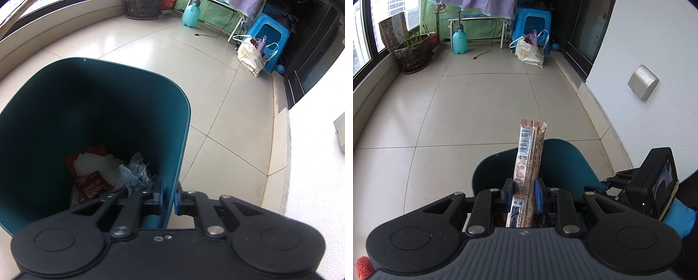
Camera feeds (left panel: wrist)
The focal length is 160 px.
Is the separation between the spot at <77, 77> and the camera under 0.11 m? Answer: No.
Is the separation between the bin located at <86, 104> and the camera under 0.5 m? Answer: Yes.
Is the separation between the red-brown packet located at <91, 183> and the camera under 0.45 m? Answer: Yes.
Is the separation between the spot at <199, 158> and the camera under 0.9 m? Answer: Yes.
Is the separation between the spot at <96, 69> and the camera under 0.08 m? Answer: No.
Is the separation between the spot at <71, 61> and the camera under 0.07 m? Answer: No.
